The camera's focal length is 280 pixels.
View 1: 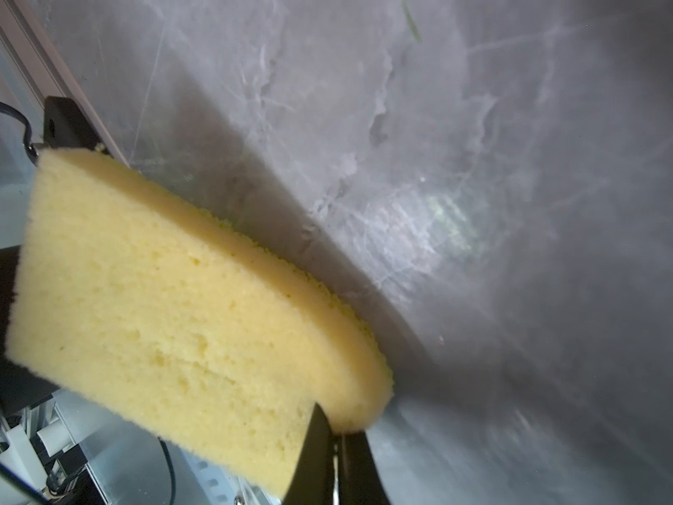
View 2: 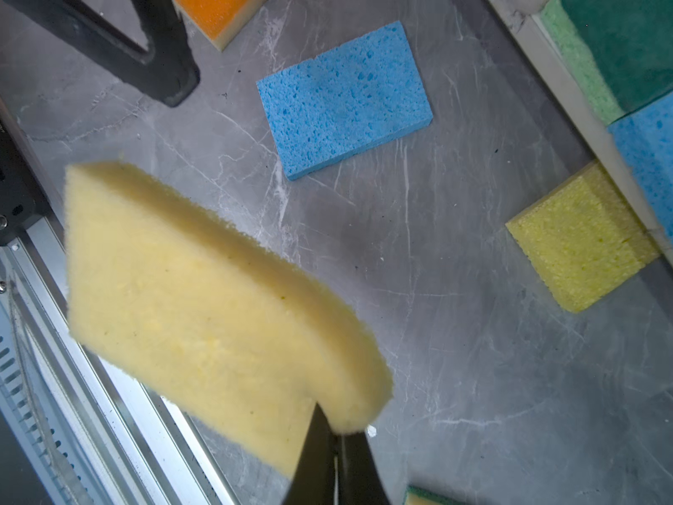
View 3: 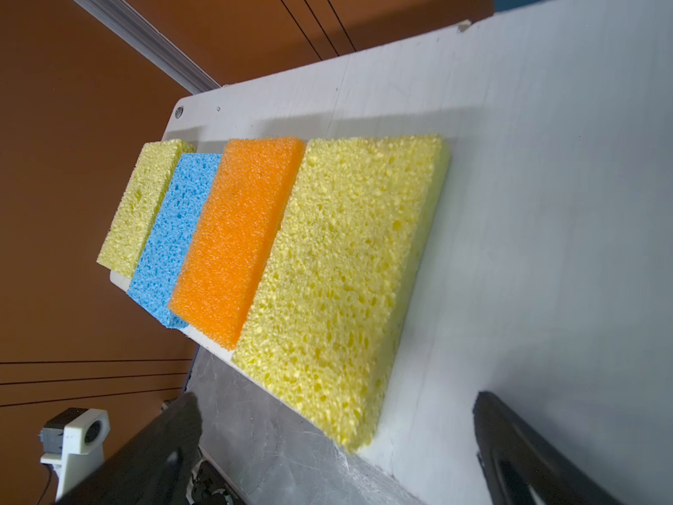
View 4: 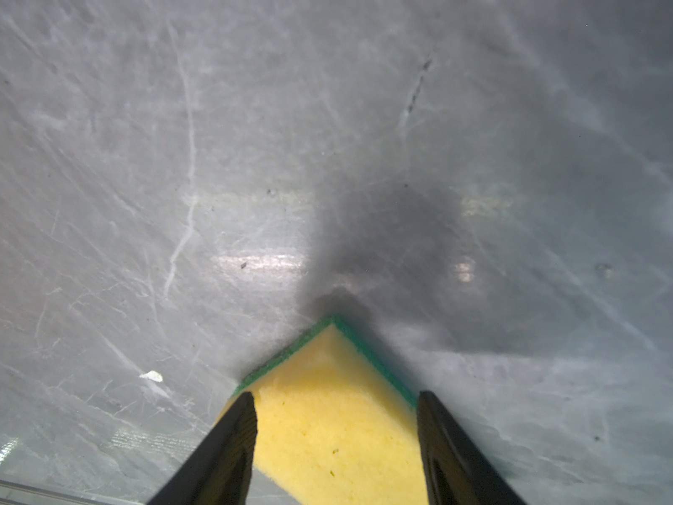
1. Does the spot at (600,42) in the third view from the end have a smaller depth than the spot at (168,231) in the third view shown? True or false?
True
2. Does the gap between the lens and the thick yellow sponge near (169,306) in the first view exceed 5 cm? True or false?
True
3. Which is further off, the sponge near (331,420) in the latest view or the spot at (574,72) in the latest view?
sponge near (331,420) in the latest view
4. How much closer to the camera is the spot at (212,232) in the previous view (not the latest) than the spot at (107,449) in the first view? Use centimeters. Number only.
15.5
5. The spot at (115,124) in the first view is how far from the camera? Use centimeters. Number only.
13.5
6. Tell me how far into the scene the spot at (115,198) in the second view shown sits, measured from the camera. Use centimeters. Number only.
8.5
